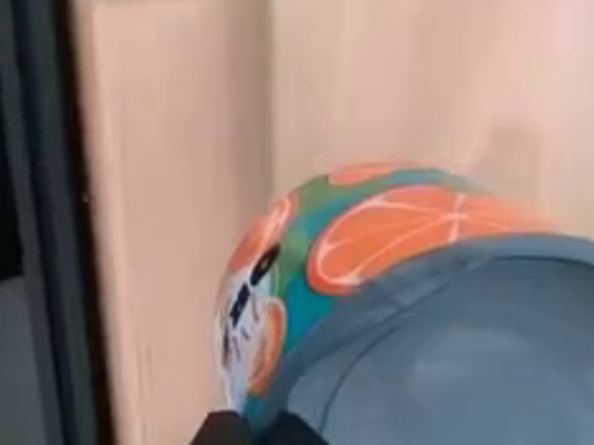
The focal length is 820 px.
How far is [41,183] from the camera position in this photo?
0.268 metres

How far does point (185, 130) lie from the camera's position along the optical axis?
27.0 cm

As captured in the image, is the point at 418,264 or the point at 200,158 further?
the point at 200,158

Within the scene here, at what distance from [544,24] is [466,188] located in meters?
0.115

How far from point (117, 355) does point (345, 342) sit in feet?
0.647

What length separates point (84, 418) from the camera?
0.281 metres

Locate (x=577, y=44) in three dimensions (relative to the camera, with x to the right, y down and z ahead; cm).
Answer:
(7.0, -4.5, 22.5)

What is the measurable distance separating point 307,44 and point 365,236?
0.119 metres

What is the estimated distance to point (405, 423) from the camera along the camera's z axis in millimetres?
119

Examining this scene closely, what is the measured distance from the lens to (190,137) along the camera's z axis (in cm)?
27.0

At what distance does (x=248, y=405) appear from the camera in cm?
10.4

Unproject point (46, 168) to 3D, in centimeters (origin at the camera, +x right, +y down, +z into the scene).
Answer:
(-8.3, -1.8, 26.7)

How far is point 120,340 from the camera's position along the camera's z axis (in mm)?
282

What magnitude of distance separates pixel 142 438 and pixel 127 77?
126mm

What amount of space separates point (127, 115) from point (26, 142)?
0.035 meters

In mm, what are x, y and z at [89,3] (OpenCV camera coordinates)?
(-67, -70, 264)

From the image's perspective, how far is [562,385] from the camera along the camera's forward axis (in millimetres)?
119

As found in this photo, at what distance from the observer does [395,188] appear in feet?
0.418

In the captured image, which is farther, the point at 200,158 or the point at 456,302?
the point at 200,158

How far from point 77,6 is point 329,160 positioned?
103 mm

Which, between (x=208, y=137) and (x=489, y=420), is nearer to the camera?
(x=489, y=420)
